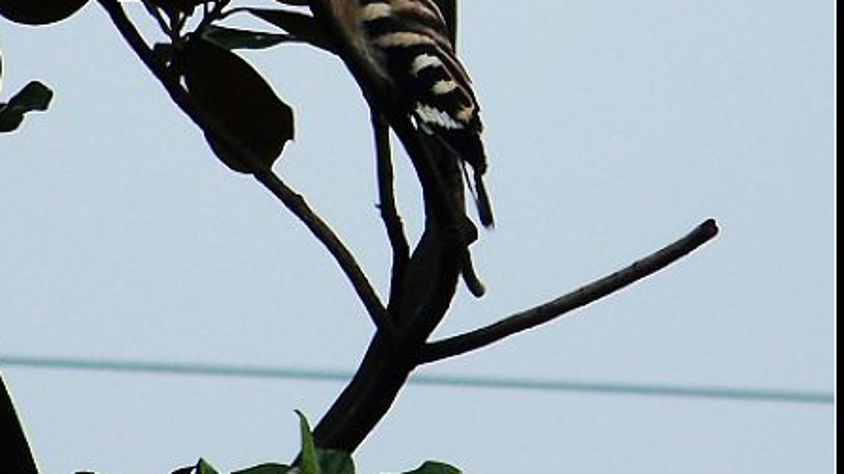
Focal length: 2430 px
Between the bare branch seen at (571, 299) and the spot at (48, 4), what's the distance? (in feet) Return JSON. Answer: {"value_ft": 1.8}
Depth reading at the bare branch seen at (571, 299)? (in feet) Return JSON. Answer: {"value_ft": 6.7}
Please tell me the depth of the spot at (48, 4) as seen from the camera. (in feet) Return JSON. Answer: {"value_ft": 7.2}
